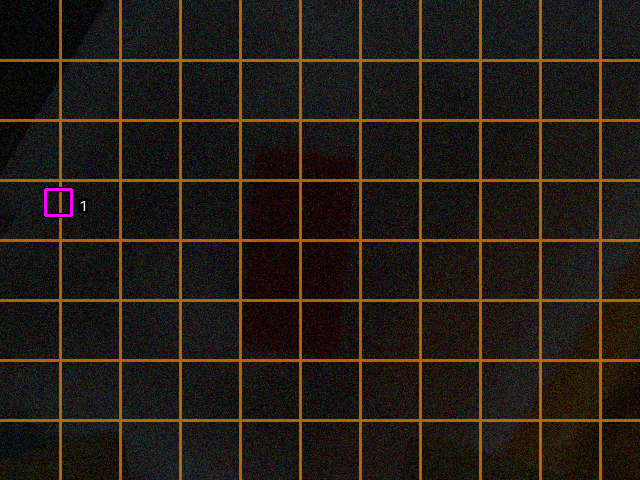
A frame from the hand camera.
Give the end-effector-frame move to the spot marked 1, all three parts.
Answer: 1.9 inches left, 1.7 inches up, 1.4 inches forward
